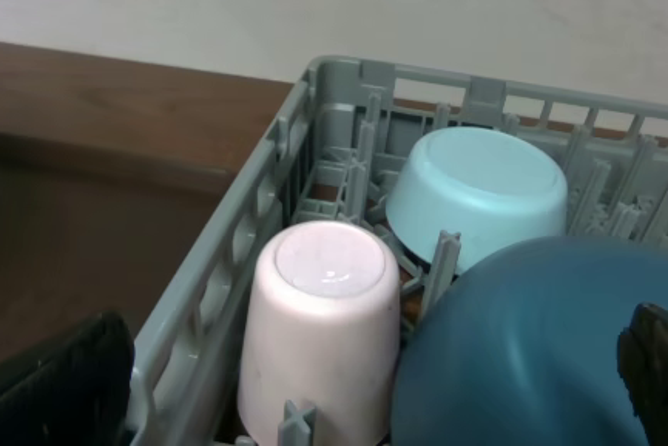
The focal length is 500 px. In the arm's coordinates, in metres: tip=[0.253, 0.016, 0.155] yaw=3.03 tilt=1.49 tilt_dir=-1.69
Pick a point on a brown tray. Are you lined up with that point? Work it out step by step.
Brown tray: at (39, 230)
Spot straight below the gripper: below the image
Offset right in the image: about -0.216 m
Offset up in the image: about 0.209 m
Image right, in the arm's axes = (cos(yaw), sin(yaw)) = (cos(3.03), sin(3.03)) = (-0.994, 0.111)
Image up, in the arm's axes = (-sin(yaw), cos(yaw)) = (-0.111, -0.994)
Move = offset right * image right + offset up * image up = -0.216 * (-0.994, 0.111) + 0.209 * (-0.111, -0.994) = (0.192, -0.232) m
New position = tip + move = (0.253, 0.016) + (0.192, -0.232) = (0.445, -0.216) m
Distance to move = sqrt(0.192^2 + (-0.232)^2) = 0.301 m
Lined up (within 0.02 m)? 0.301 >= 0.02, so no
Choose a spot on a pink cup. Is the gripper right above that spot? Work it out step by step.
Pink cup: at (323, 320)
Spot straight below the gripper: below the image
Offset right in the image: about -0.011 m
Offset up in the image: about 0.064 m
Image right, in the arm's axes = (cos(yaw), sin(yaw)) = (cos(3.03), sin(3.03)) = (-0.994, 0.111)
Image up, in the arm's axes = (-sin(yaw), cos(yaw)) = (-0.111, -0.994)
Move = offset right * image right + offset up * image up = -0.011 * (-0.994, 0.111) + 0.064 * (-0.111, -0.994) = (0.004, -0.065) m
New position = tip + move = (0.253, 0.016) + (0.004, -0.065) = (0.257, -0.049) m
Distance to move = sqrt(0.004^2 + (-0.065)^2) = 0.065 m
Lined up (within 0.02 m)? 0.065 >= 0.02, so no
